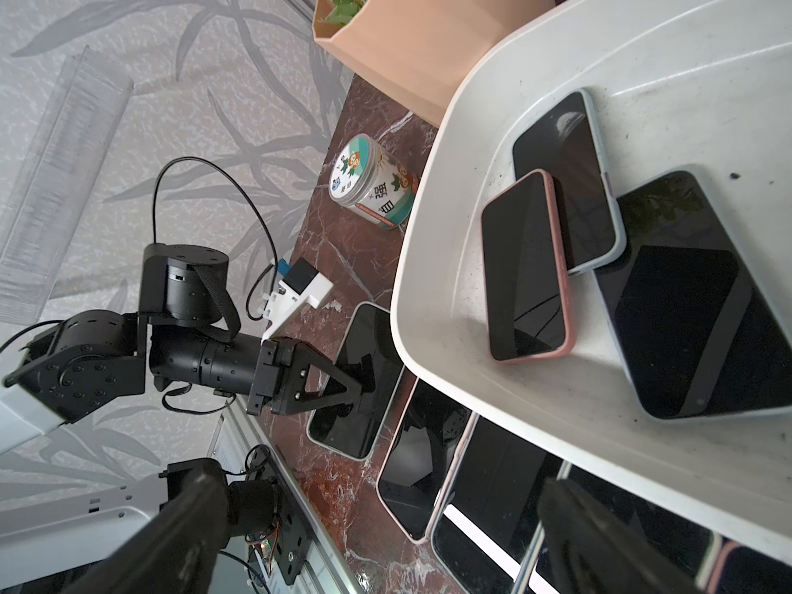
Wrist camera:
Give the pixel coordinates of a pale-blue-cased phone. -> (567, 181)
Point to any larger pale-cased phone, then give the depth in centimeters. -> (699, 300), 19.9 cm
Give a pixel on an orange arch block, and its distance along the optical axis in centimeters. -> Orange arch block not found.
How far left/right must the TCP travel to sit in line with the pink-cased phone at (526, 268) (centimeters)? Just the number. Count right as positive. -> +11.6
